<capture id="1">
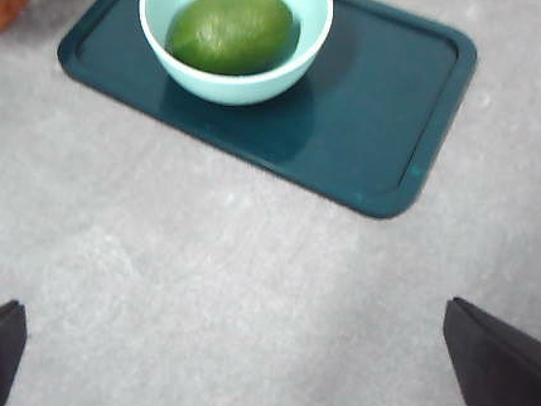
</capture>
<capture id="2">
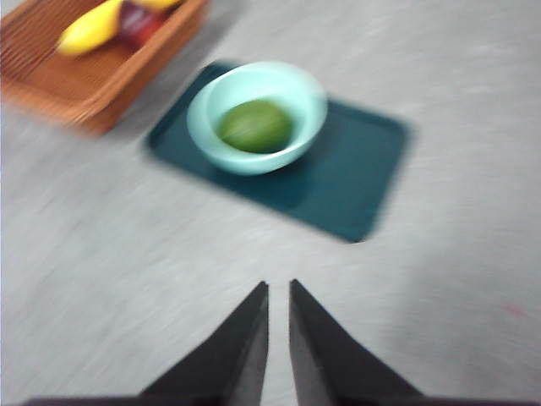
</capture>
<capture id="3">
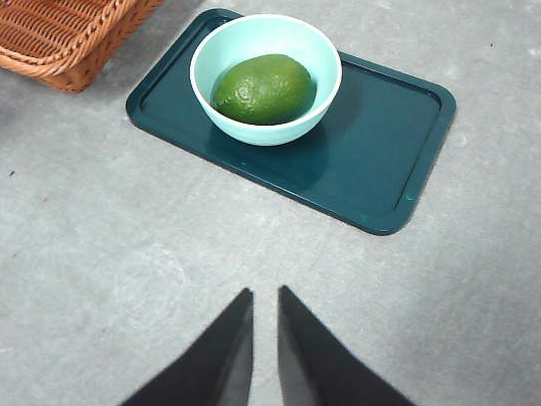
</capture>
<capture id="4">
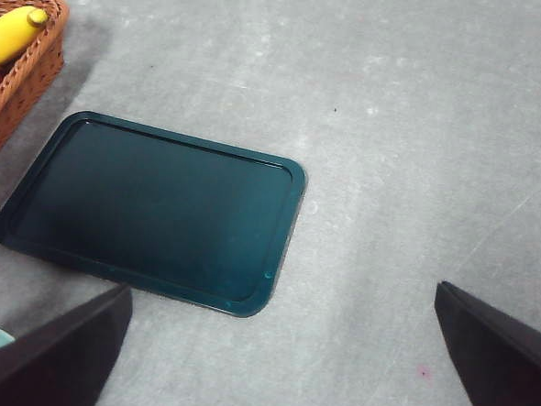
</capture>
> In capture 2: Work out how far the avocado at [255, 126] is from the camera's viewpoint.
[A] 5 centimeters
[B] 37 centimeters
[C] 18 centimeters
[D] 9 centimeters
[B] 37 centimeters
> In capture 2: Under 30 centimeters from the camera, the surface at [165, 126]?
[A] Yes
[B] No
[B] No
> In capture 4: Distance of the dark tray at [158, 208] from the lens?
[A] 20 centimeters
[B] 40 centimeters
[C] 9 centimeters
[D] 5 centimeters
[B] 40 centimeters
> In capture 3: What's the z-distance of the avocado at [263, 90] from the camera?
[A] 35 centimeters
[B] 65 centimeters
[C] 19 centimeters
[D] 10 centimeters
[A] 35 centimeters
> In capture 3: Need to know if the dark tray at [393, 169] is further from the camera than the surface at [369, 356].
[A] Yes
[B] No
[A] Yes
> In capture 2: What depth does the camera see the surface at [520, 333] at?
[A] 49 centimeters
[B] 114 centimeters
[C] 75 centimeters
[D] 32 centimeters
[D] 32 centimeters
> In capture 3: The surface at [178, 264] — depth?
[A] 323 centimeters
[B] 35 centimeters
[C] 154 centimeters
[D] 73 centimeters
[B] 35 centimeters
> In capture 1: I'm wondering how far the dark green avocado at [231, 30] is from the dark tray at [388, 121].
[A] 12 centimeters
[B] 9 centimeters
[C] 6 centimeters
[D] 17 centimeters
[A] 12 centimeters
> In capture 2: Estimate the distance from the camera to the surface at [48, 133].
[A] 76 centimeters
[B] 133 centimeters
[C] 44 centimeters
[C] 44 centimeters
